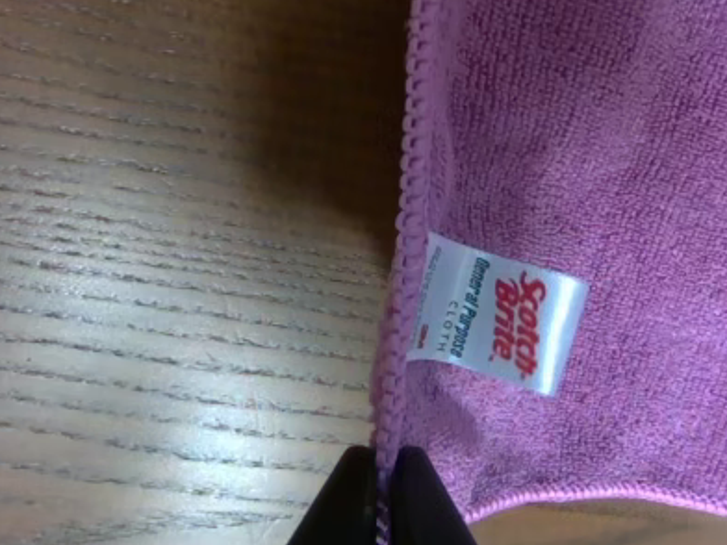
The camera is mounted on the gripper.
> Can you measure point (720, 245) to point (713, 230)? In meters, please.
0.004
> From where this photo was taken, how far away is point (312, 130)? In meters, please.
0.123
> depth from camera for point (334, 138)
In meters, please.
0.124
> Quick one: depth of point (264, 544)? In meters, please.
0.156
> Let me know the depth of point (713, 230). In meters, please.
0.135
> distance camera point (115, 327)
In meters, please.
0.132
